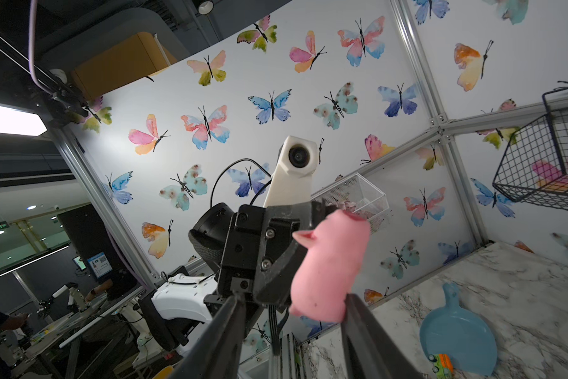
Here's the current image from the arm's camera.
the move, not forward, that aims the claw at the pig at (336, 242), in cm? A rough figure will do.
The move is 2 cm right and 3 cm up.
Can you tell how far the pig is from the camera, in cm? A rough figure will do.
8 cm, roughly.
